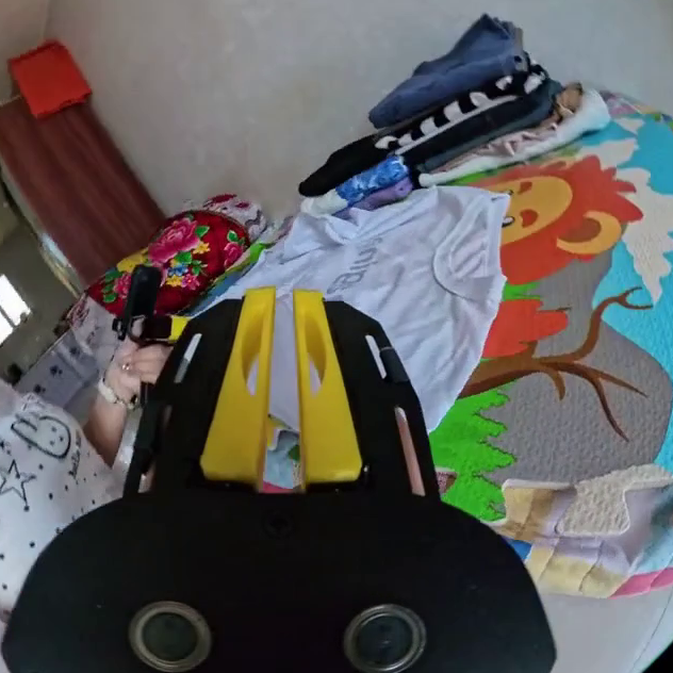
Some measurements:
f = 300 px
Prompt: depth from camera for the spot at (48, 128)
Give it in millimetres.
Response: About 940 mm.

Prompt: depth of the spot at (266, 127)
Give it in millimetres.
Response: About 1031 mm.

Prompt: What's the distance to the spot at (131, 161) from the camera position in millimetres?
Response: About 1428 mm.

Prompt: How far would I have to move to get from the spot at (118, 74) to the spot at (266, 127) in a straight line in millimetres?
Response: About 1091 mm.

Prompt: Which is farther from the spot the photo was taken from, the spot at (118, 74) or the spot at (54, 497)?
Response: The spot at (118, 74).

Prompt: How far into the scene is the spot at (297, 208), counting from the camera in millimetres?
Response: About 1292 mm.

